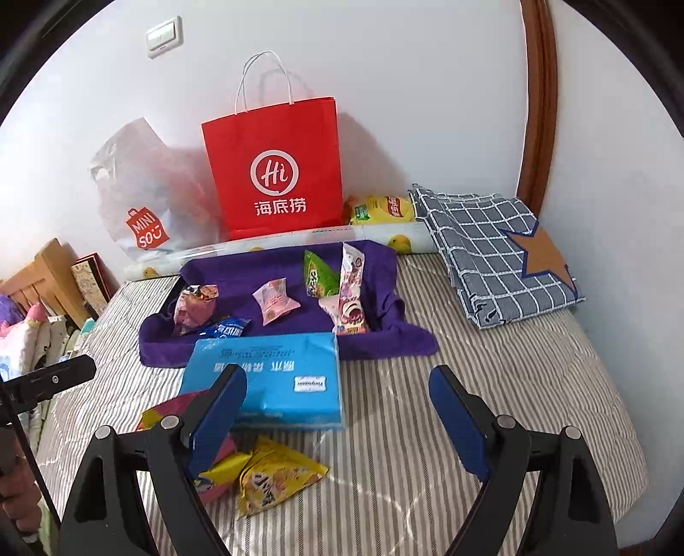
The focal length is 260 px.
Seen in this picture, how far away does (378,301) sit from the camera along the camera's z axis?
325 mm

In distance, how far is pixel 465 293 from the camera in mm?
351

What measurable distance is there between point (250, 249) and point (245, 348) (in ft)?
0.796

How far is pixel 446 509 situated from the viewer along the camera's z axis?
0.161 m

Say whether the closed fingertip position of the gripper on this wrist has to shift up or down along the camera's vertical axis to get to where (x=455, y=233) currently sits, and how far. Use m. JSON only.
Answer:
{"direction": "up", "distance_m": 0.137}

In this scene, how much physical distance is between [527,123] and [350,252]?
0.562 metres

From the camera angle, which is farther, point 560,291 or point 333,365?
point 560,291

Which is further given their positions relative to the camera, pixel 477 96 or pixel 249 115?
pixel 477 96

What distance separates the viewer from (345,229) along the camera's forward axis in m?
0.442

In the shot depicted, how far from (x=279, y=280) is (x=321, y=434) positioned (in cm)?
22.3

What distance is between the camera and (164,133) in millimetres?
402

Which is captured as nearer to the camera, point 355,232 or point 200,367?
point 200,367

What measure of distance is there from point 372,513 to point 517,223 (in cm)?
53.7

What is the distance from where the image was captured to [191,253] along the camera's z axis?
0.438 metres

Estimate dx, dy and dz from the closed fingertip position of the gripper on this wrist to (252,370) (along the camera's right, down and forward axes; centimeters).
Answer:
(-7.8, 3.0, 9.4)

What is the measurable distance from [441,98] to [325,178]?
0.312 metres

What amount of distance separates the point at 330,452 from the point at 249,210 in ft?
1.375

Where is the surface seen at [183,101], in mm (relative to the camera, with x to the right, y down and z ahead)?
(-324, -409, 362)

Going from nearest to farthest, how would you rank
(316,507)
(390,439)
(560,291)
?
(316,507) < (390,439) < (560,291)

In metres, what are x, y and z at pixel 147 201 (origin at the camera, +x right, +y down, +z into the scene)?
(-0.353, -0.178, 0.370)

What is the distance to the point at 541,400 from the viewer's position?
22.5 cm

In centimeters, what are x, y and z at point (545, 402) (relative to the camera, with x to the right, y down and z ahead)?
(24.5, 12.4, 22.1)

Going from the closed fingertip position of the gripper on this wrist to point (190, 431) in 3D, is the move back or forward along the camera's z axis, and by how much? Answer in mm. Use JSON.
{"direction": "back", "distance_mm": 65}

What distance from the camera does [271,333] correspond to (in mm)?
335

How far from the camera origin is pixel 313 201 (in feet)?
1.448

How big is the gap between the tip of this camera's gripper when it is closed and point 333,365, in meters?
0.103

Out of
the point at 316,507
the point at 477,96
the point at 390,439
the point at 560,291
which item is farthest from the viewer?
the point at 477,96
